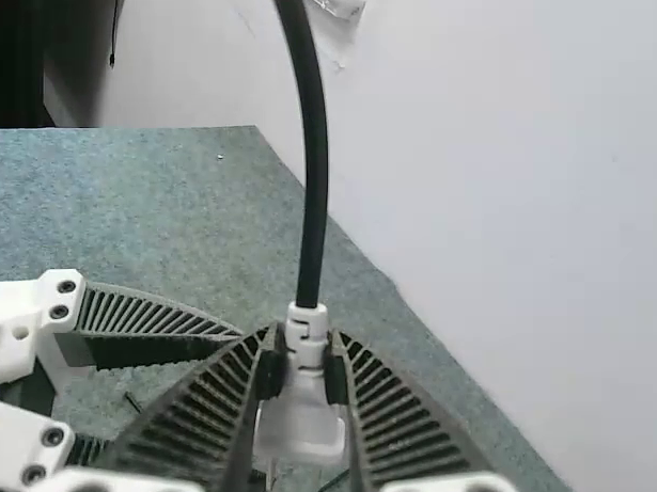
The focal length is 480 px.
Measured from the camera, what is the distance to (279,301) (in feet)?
1.830

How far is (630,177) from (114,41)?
3.986ft

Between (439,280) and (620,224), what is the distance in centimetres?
21.5

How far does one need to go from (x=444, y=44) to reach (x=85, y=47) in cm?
120.6

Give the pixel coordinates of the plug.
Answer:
(298, 419)

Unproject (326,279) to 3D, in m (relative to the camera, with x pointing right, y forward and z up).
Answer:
(-0.003, 0.618, -0.043)

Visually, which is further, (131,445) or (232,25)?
(232,25)

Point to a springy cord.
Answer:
(312, 152)

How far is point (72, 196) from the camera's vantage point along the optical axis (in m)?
0.563

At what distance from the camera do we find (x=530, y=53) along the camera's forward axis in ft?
1.539

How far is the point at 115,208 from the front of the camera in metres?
0.575

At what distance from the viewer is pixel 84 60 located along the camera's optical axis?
1.393 m

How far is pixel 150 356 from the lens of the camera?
18.1 centimetres

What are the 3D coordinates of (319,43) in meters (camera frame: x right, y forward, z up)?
(-0.012, 0.682, 0.286)

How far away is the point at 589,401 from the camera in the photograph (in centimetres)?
48.6

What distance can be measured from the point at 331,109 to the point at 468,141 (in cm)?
22.9

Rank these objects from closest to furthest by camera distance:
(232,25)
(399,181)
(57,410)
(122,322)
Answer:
(122,322) → (57,410) → (399,181) → (232,25)

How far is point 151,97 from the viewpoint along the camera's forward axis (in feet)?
3.681

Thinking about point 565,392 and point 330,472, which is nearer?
point 330,472
